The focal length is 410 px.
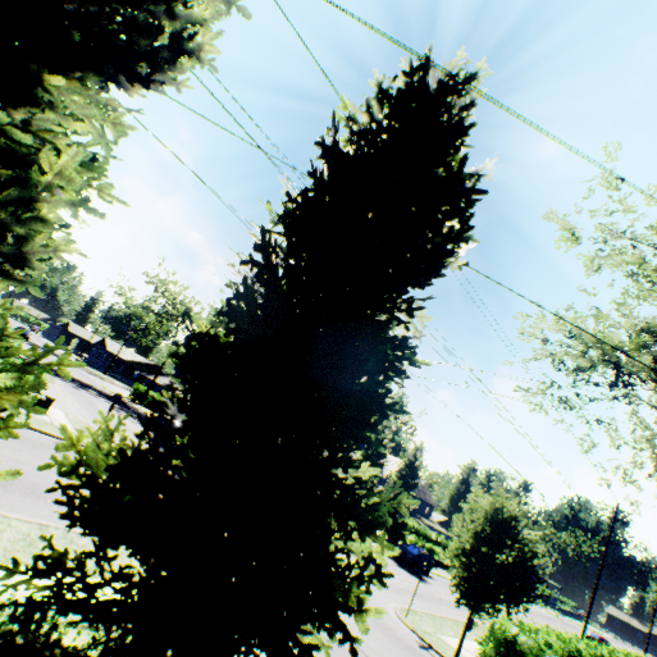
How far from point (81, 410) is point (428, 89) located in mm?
27038

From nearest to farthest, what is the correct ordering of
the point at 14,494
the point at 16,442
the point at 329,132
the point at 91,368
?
the point at 329,132, the point at 14,494, the point at 16,442, the point at 91,368

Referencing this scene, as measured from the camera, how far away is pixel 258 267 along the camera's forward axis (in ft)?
20.4

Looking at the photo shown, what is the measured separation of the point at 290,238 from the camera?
277 inches

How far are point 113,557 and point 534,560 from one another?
1483 centimetres

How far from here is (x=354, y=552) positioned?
21.1 ft

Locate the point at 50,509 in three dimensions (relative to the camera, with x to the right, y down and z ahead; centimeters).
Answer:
(-711, 462, 984)

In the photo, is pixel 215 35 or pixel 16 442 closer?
pixel 215 35

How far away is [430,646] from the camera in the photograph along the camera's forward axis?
15.6 m

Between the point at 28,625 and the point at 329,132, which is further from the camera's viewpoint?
the point at 329,132

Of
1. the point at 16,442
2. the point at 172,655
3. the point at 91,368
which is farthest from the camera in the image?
the point at 91,368

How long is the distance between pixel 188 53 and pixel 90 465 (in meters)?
5.61

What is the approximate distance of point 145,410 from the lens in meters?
48.5

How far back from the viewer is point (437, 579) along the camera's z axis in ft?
118

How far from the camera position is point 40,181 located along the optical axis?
3268mm

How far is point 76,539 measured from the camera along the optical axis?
880 centimetres

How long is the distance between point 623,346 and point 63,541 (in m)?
21.5

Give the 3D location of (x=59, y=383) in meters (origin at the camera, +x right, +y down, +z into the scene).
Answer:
(-22.70, 4.68, 32.65)

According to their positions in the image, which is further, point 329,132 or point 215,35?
point 329,132

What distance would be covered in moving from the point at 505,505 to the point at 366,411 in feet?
46.6

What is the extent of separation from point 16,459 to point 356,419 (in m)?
11.8

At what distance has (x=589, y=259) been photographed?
20.8 metres

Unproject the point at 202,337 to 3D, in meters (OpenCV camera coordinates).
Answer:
(-2.03, 0.15, 6.43)
